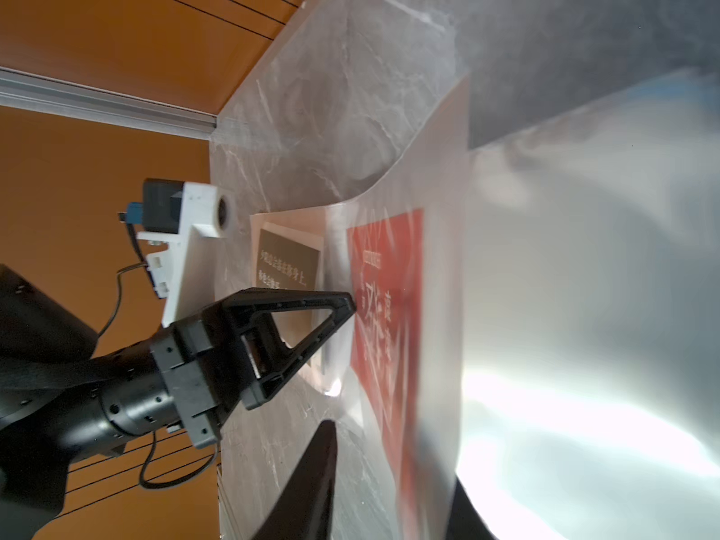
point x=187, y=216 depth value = 19.1 centimeters
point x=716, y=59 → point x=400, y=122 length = 13.3 centimeters
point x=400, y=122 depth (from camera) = 18.5 centimeters
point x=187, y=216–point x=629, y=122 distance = 21.9 centimeters
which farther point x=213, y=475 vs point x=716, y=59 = Point x=213, y=475
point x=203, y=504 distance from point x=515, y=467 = 86.4 centimeters
